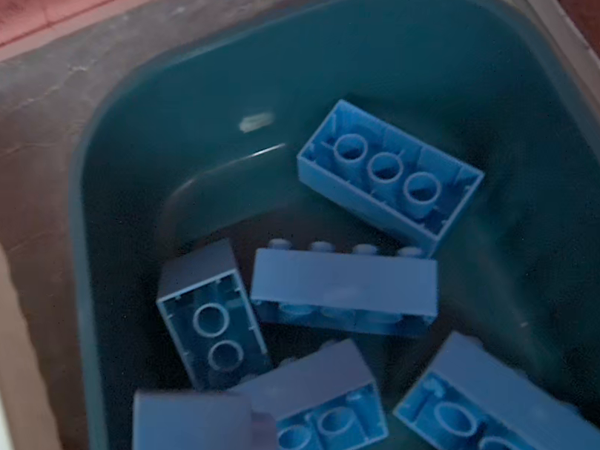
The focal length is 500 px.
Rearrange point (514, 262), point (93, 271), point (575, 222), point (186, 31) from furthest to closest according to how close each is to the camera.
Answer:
point (186, 31) > point (514, 262) > point (575, 222) > point (93, 271)

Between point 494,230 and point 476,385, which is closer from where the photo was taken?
point 476,385

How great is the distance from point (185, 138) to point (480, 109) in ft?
0.381

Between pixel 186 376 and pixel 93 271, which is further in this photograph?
pixel 186 376

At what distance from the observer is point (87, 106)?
26.8 centimetres

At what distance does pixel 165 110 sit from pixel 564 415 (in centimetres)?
17.0

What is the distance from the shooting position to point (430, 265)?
0.617ft

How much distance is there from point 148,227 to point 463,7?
0.142 metres

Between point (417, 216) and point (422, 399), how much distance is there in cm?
6.7

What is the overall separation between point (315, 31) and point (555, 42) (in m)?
0.190

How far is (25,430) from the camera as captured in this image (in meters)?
0.151

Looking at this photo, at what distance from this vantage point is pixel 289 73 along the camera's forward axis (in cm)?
21.3

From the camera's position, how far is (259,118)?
22.7cm

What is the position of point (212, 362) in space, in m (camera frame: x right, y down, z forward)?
(-0.035, 0.050, 0.187)

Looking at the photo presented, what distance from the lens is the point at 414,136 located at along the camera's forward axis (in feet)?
0.710

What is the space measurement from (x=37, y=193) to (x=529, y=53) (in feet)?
0.728

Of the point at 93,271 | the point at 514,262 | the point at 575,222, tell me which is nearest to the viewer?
the point at 93,271

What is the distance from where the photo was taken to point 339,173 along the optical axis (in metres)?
0.221

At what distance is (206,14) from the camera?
0.945 feet

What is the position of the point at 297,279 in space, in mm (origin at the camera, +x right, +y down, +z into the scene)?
(-3, 19, 188)

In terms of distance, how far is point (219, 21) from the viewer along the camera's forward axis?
28.5 centimetres

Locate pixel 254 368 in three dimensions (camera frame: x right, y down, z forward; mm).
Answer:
(-19, 52, 189)

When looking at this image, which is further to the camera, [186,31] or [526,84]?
[186,31]
